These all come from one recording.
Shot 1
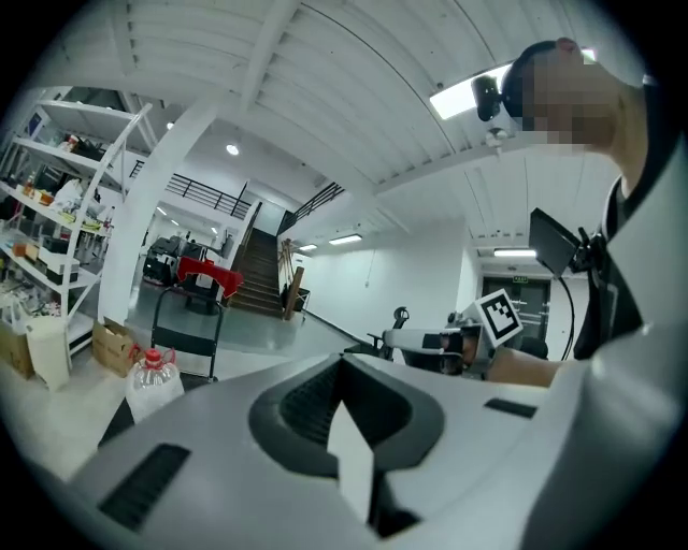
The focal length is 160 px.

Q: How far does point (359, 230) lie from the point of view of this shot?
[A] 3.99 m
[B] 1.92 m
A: [A] 3.99 m
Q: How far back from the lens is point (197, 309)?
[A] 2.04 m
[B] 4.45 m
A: [A] 2.04 m
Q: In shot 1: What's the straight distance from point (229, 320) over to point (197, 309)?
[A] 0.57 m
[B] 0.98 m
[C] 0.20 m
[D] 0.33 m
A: [A] 0.57 m
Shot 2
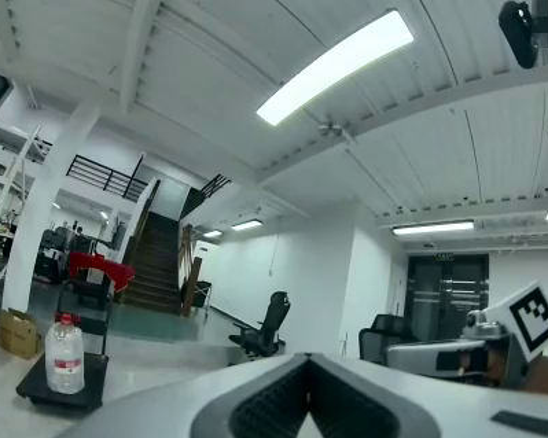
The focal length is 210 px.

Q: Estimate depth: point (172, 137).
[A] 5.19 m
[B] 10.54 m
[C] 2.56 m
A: [C] 2.56 m
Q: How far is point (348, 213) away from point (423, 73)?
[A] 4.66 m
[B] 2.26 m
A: [B] 2.26 m
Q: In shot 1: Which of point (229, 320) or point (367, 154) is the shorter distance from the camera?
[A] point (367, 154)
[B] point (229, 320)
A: [A] point (367, 154)
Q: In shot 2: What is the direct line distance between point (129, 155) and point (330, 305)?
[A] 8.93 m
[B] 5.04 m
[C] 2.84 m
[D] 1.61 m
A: [A] 8.93 m
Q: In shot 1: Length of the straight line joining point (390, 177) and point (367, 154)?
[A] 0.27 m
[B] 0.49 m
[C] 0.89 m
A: [B] 0.49 m
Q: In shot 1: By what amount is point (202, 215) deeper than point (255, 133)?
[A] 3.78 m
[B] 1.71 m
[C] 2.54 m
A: [A] 3.78 m
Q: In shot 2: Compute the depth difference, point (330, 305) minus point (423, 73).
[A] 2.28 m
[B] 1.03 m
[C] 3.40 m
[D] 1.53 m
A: [D] 1.53 m
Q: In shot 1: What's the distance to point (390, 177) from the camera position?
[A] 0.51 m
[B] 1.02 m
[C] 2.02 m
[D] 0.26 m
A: [C] 2.02 m
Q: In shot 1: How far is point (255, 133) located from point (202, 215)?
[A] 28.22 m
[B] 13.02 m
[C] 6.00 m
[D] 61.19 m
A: [C] 6.00 m
